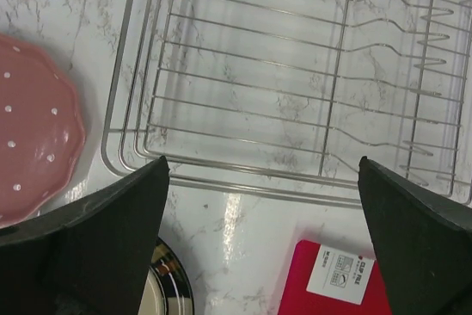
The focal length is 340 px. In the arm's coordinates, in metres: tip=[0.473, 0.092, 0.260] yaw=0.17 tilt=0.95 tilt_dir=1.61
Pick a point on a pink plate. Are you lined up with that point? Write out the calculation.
Pink plate: at (38, 123)
Going straight down, the gripper lands at: (228, 153)
Offset right in the picture ≈ -0.197 m
Offset up in the picture ≈ 0.034 m
Picture right, in the arm's axes = (cos(yaw), sin(yaw)) = (cos(0.17), sin(0.17)) = (0.986, 0.169)
Picture up, in the arm's axes = (-sin(yaw), cos(yaw)) = (-0.169, 0.986)
Move = offset right × picture right + offset up × picture up = -0.197 × (0.986, 0.169) + 0.034 × (-0.169, 0.986) = (-0.200, 0.000) m
Goal = tip + move = (0.473, 0.092) + (-0.200, 0.000) = (0.273, 0.092) m
Length of the move = √((-0.200)² + 0.000²) = 0.200 m
Lined up (within 0.02 m)? 0.200 ≥ 0.02, so no
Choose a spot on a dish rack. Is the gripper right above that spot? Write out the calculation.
Dish rack: at (296, 45)
Going straight down, the gripper lands at: (228, 153)
Offset right in the picture ≈ 0.081 m
Offset up in the picture ≈ 0.128 m
Picture right, in the arm's axes = (cos(yaw), sin(yaw)) = (cos(0.17), sin(0.17)) = (0.986, 0.169)
Picture up, in the arm's axes = (-sin(yaw), cos(yaw)) = (-0.169, 0.986)
Move = offset right × picture right + offset up × picture up = 0.081 × (0.986, 0.169) + 0.128 × (-0.169, 0.986) = (0.058, 0.140) m
Goal = tip + move = (0.473, 0.092) + (0.058, 0.140) = (0.531, 0.232) m
Length of the move = √(0.058² + 0.140²) = 0.152 m
Lined up (within 0.02 m)? 0.152 ≥ 0.02, so no
